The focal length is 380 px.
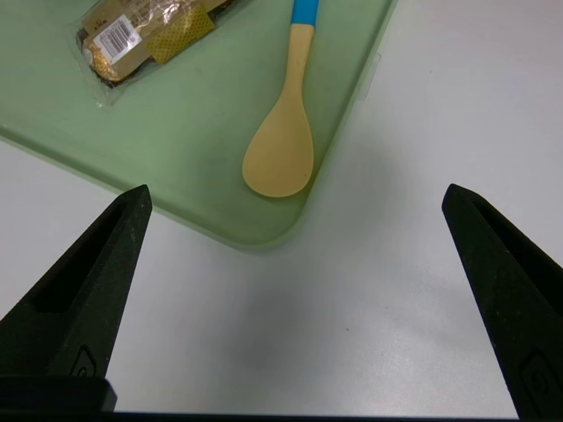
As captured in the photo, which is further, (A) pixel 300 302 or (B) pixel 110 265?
(A) pixel 300 302

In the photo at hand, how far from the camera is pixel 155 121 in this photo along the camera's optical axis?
9.72 inches

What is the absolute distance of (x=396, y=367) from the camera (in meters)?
0.218

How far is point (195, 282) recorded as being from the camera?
236 millimetres

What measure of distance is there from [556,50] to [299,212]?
0.563 ft

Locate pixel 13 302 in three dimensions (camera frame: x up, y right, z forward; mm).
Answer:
(-63, -185, 251)

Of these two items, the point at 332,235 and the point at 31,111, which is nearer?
the point at 332,235

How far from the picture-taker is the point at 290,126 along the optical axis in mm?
229

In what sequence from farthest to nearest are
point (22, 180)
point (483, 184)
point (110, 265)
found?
point (22, 180) → point (483, 184) → point (110, 265)

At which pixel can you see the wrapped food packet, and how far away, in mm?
[142, 35], 222 mm

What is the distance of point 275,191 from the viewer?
22.3 centimetres

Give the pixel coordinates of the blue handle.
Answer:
[305, 11]

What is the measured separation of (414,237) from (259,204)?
93 mm

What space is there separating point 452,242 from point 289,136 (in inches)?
4.41

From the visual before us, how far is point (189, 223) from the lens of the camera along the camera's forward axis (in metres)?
0.237

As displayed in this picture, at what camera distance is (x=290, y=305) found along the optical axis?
0.228 m

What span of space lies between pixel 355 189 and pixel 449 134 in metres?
0.063

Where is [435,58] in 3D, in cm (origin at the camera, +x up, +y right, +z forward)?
(9.0, 9.1, 23.0)

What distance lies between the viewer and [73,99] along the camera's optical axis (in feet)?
0.838
